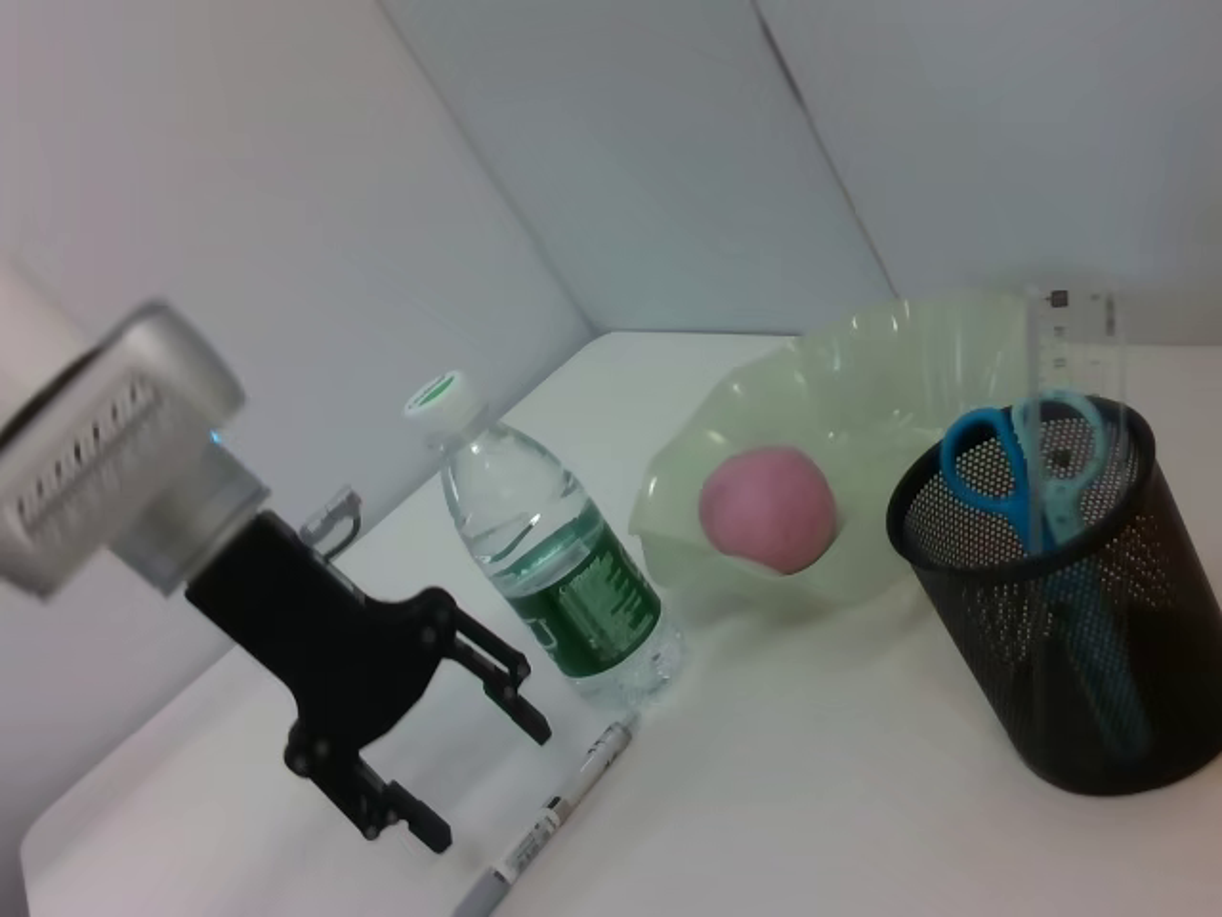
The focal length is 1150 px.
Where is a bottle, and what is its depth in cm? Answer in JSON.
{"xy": [531, 530], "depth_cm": 50.5}
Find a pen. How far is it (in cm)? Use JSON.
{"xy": [503, 874], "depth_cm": 49.3}
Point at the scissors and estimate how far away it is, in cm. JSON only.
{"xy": [1093, 640], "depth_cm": 34.0}
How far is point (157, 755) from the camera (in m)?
0.80
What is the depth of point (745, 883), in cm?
42.7
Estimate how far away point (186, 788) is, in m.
0.74
